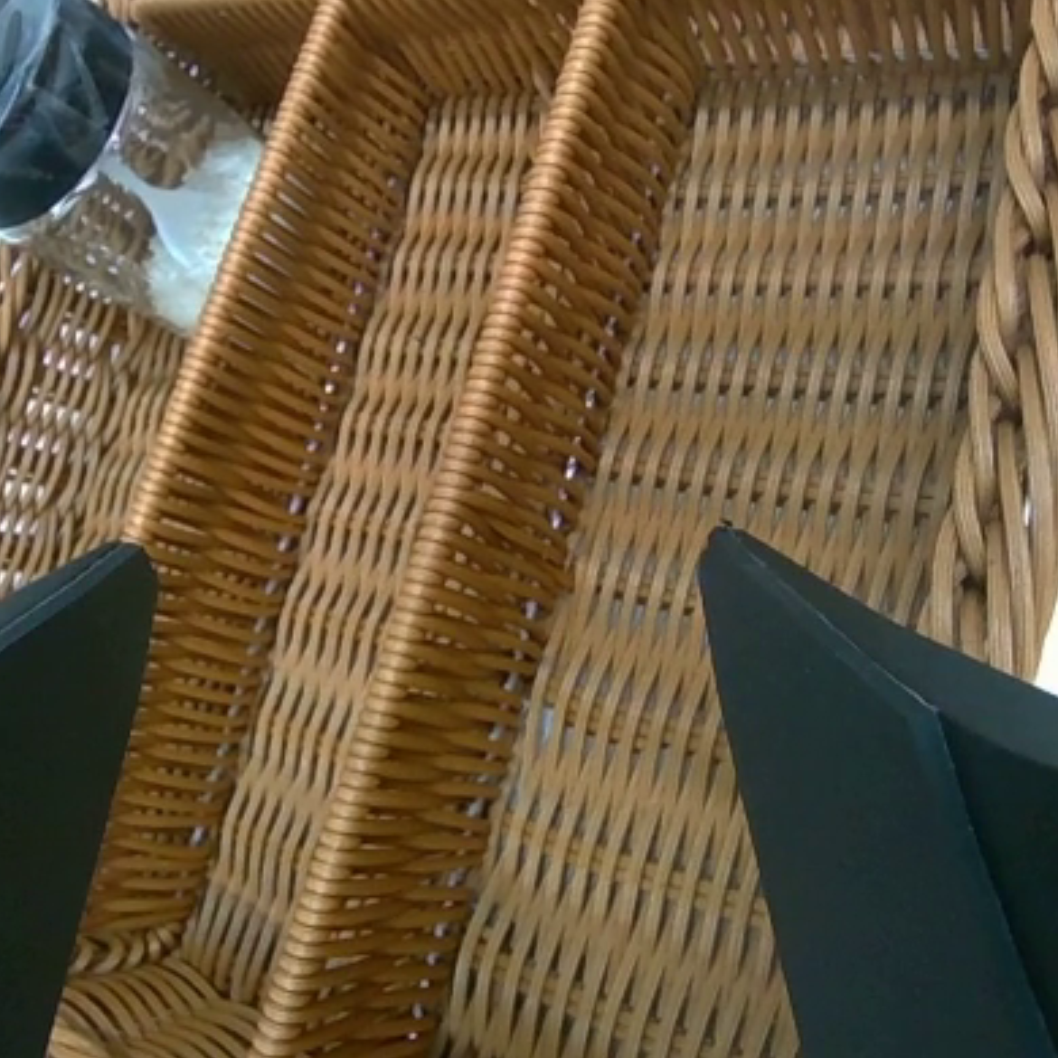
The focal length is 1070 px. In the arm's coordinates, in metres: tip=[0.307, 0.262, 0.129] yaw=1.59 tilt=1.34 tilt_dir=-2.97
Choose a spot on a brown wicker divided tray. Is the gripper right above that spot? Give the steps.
Brown wicker divided tray: pixel (682, 207)
Where the gripper would land: (693, 674)
Offset right in the picture ≈ 0.011 m
Offset up in the picture ≈ 0.112 m
Picture right, in the arm's axes = (cos(yaw), sin(yaw)) = (cos(1.59), sin(1.59)) = (-0.019, 1.000)
Picture up, in the arm's axes = (-sin(yaw), cos(yaw)) = (-1.000, -0.019)
Move = offset right × picture right + offset up × picture up = 0.011 × (-0.019, 1.000) + 0.112 × (-1.000, -0.019) = (-0.112, 0.009) m
Goal = tip + move = (0.307, 0.262) + (-0.112, 0.009) = (0.195, 0.271) m
Distance to move = √((-0.112)² + 0.009²) = 0.112 m
Lined up (within 0.02 m)? 0.112 ≥ 0.02, so no
